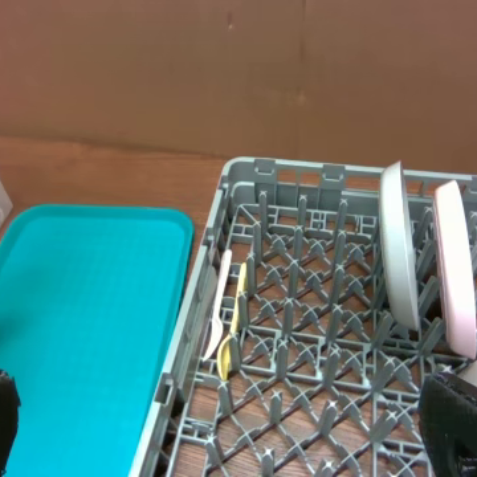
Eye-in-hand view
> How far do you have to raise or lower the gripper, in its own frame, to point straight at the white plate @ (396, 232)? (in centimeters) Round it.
Down 9 cm.
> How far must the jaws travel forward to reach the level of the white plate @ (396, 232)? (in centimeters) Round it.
Approx. 29 cm.
